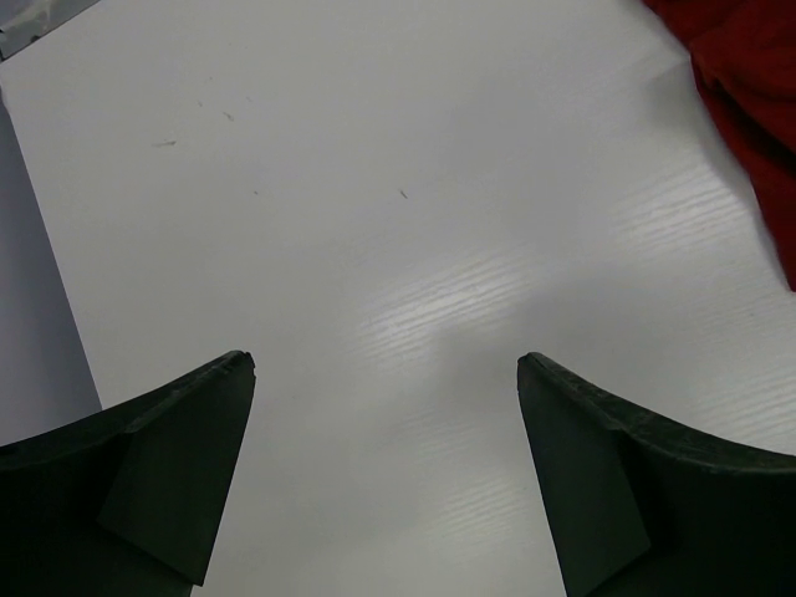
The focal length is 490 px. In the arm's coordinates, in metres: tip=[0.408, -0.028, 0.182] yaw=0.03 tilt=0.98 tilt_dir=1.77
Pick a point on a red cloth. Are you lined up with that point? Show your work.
Red cloth: at (739, 42)
Spot straight below the gripper: (458, 346)
Error right in the picture ≈ 0.156 m
Error up in the picture ≈ 0.159 m
Picture right, in the arm's axes = (cos(yaw), sin(yaw)) = (cos(0.03), sin(0.03)) = (1.000, 0.030)
Picture up, in the arm's axes = (-sin(yaw), cos(yaw)) = (-0.030, 1.000)
Move = error right * picture right + error up * picture up = 0.156 * (1.000, 0.030) + 0.159 * (-0.030, 1.000) = (0.151, 0.164) m
Goal = tip + move = (0.408, -0.028) + (0.151, 0.164) = (0.559, 0.136) m
Distance to move = sqrt(0.151^2 + 0.164^2) = 0.223 m
Lined up (within 0.02 m)? 0.223 >= 0.02, so no
